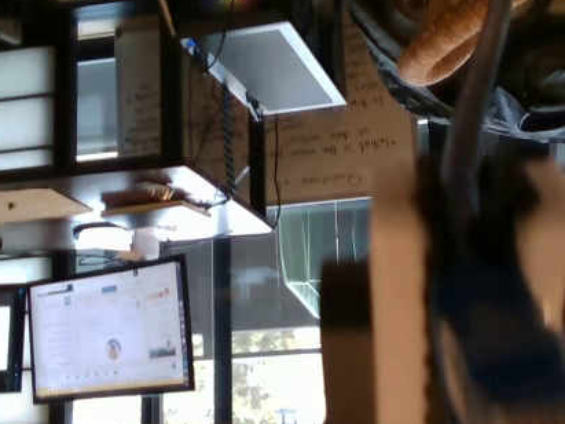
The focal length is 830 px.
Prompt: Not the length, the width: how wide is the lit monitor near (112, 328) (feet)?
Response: About 1.2 ft.

